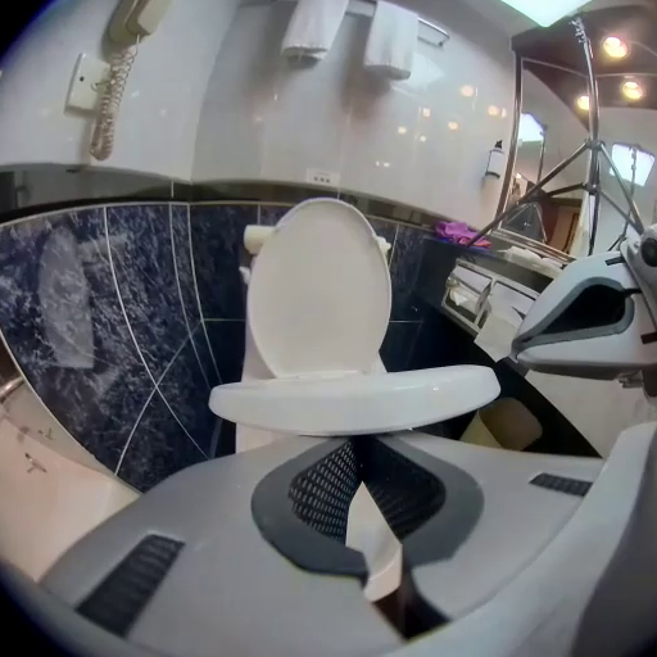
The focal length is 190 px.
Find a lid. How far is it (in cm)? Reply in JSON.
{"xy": [318, 304], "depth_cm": 46.4}
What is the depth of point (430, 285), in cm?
68.2
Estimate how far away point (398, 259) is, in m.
0.706
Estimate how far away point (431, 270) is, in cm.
66.8
